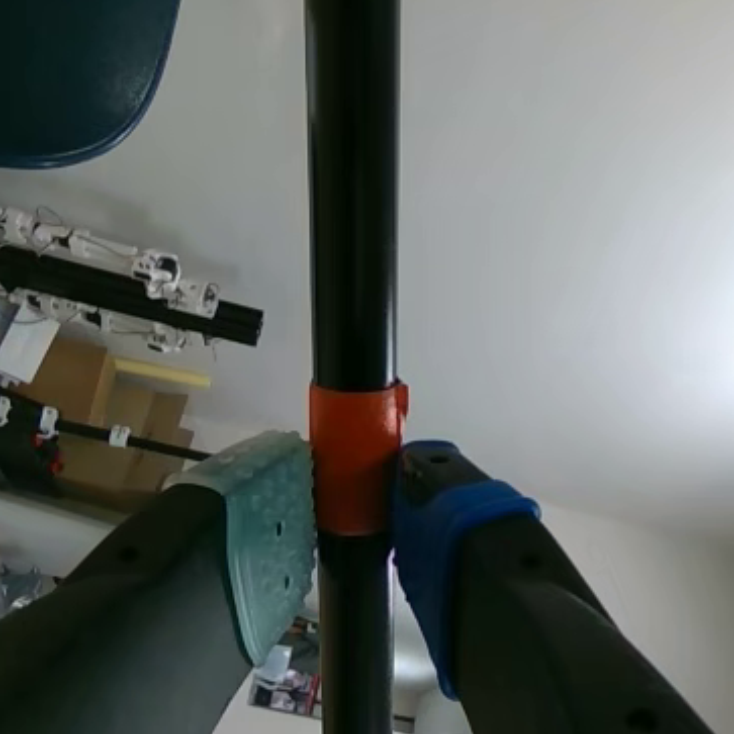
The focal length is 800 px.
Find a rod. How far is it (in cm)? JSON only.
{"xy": [350, 227], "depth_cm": 9.6}
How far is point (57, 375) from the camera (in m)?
2.074
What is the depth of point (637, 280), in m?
1.614
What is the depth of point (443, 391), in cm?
214.7
